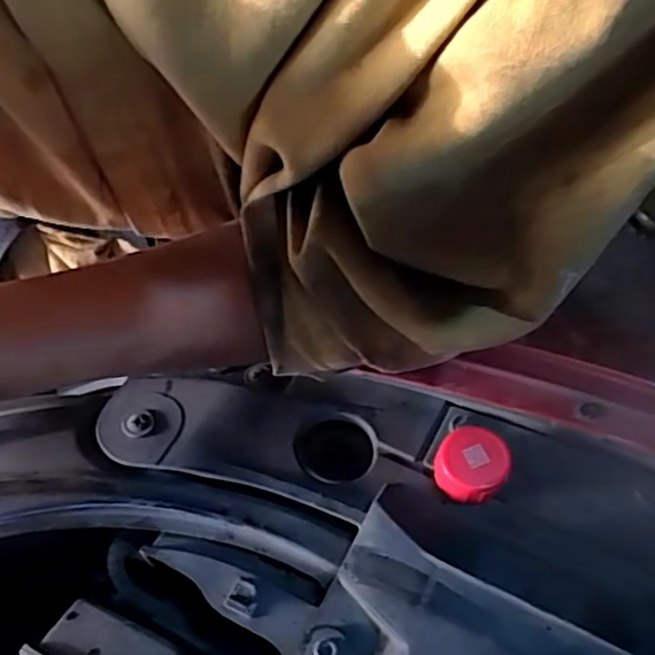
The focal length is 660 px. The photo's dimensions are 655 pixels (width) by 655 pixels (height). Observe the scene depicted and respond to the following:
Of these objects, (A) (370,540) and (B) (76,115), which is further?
(A) (370,540)

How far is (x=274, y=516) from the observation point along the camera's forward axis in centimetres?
35.3

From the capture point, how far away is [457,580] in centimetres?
30.3

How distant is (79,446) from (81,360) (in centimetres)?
13.1

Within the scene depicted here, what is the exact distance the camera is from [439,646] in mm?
288

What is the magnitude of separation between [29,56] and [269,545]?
0.235m

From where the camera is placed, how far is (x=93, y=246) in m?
0.397

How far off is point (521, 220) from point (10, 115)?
0.649ft

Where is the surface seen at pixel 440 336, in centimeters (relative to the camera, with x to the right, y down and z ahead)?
(4.4, 0.6, 26.2)

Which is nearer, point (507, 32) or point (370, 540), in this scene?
point (507, 32)

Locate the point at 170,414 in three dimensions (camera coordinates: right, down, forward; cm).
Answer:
(-8.9, 5.3, 37.7)

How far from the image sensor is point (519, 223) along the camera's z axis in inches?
10.23

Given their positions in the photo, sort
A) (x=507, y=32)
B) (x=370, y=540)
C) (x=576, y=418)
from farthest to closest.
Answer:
(x=576, y=418)
(x=370, y=540)
(x=507, y=32)

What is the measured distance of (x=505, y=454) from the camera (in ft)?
1.174

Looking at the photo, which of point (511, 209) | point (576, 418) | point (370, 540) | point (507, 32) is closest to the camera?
point (507, 32)

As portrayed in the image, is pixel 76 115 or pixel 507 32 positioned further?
pixel 76 115

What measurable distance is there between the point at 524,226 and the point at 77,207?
0.627ft

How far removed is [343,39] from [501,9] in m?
0.048

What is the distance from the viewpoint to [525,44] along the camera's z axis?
0.192 m

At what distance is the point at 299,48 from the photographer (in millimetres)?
224

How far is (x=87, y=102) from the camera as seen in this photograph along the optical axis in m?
0.284

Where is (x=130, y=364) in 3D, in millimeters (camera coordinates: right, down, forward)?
(-78, 18, 265)

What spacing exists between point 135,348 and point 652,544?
11.75 inches
